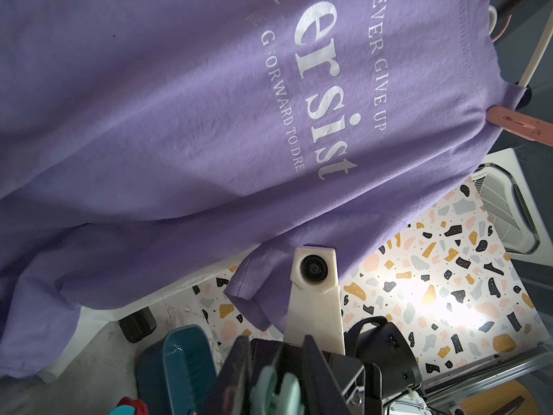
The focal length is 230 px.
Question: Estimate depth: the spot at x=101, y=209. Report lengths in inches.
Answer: 9.0

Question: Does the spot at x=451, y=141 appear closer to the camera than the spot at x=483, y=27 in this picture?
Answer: No.

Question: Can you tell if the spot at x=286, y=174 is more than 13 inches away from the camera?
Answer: No.

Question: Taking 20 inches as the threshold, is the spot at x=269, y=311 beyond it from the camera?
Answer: No.

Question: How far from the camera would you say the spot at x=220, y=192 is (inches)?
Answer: 9.7

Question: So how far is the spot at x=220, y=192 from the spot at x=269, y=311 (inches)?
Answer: 5.0

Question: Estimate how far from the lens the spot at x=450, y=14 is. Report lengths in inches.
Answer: 7.3

